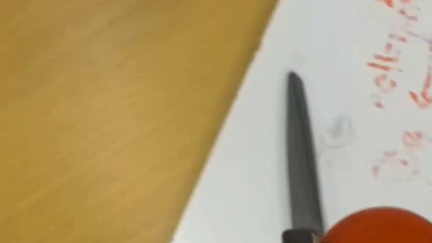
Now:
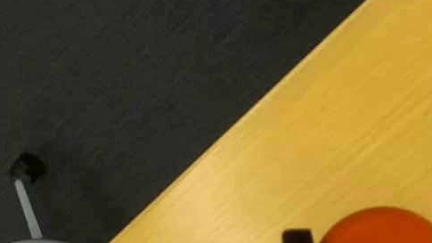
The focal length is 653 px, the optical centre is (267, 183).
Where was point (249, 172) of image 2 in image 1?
out of view
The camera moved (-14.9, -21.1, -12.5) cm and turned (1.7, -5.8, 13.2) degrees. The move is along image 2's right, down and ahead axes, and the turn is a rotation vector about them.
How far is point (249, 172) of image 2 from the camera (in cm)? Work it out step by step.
In image 1: out of view, so can't triangulate
Depth ≈ 42.2 cm
